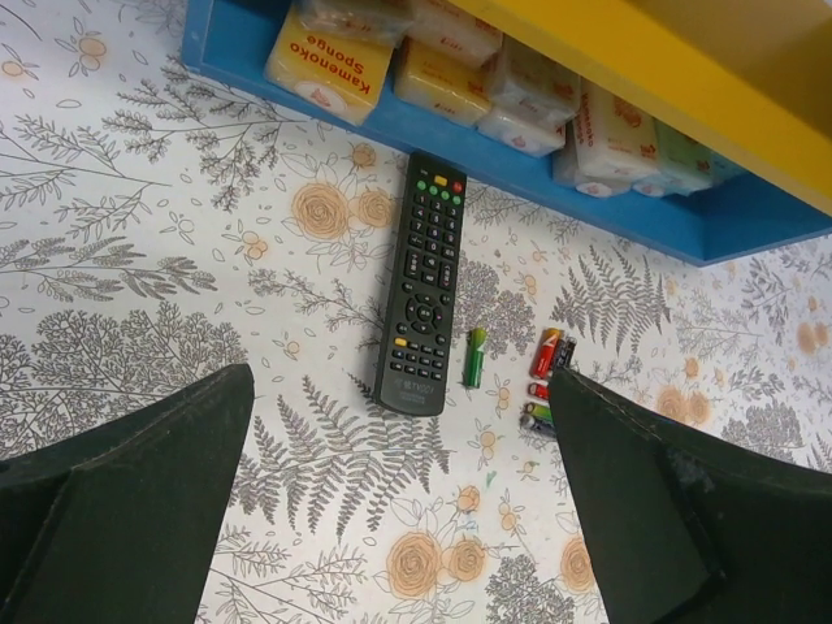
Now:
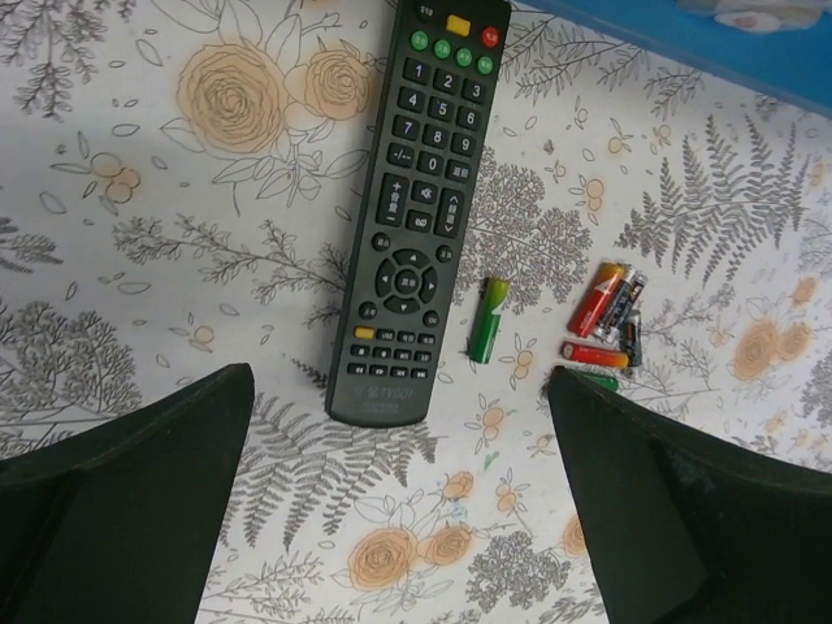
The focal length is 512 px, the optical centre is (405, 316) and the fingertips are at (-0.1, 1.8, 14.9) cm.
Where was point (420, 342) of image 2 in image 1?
[435, 354]
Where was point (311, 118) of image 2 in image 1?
[361, 224]
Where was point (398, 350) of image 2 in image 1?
[421, 357]
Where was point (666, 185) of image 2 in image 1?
[574, 283]
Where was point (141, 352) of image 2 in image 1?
[253, 354]
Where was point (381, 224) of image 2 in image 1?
[407, 277]
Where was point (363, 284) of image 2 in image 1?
[398, 310]
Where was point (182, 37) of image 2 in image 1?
[297, 178]
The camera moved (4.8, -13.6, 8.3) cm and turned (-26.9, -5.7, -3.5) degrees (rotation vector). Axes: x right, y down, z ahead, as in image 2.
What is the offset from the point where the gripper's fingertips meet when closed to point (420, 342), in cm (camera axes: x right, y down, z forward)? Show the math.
Same point in image 1: (435, 354)
Lens distortion: small
Without the rotation = (435, 354) rotated by (26.9, 5.7, 3.5) degrees = (497, 105)
Parallax in y = 105 − 342 = -237 px
Pixels from centre = 105 − 316 = -211 px
Depth = (focal length × move down − pixels from centre × move ahead) / parallax = (512 × (-13.6) − (-211) × 8.3) / (-237) = (-6963.2 − (-1751.3)) / (-237) = -5211.9 / (-237) = 22.0 cm
Right of the camera = (x − centre x) × depth / focal length = (420 − 405) × 22.0 / 512 = 0.6 cm
Down from the camera = (y − centre y) × depth / focal length = (342 − 316) × 22.0 / 512 = 1.1 cm
Offset = (right, down, depth) − fingertips = (0.6, 1.1, 22.0) − (-0.1, 1.8, 14.9) = (0.7, -0.7, 7.1) cm
Between the fingers? no
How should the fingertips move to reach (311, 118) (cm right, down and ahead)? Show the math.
Same point in image 1: (361, 224)
Lens distortion: small
Without the rotation = (361, 224) rotated by (26.9, 5.7, 3.5) degrees = (424, -72)
Parallax in y = -72 − 118 = -190 px
Pixels from centre = -72 − 316 = -388 px
Depth = (focal length × move down − pixels from centre × move ahead) / parallax = (512 × (-13.6) − (-388) × 8.3) / (-190) = (-6963.2 − (-3220.4)) / (-190) = -3742.8 / (-190) = 19.7 cm
Right of the camera = (x − centre x) × depth / focal length = (311 − 405) × 19.7 / 512 = -3.6 cm
Down from the camera = (y − centre y) × depth / focal length = (118 − 316) × 19.7 / 512 = -7.6 cm
Offset = (right, down, depth) − fingertips = (-3.6, -7.6, 19.7) − (-0.1, 1.8, 14.9) = (-3.5, -9.4, 4.8) cm
Between the fingers? no
